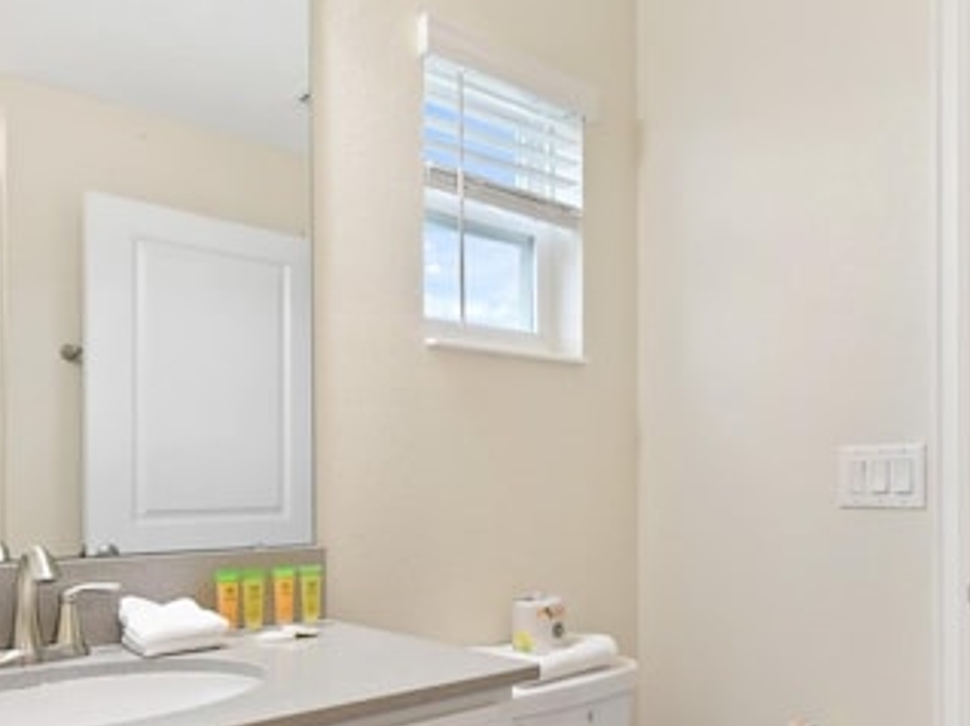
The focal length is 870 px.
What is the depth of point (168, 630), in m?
1.279
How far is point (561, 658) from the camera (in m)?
1.728
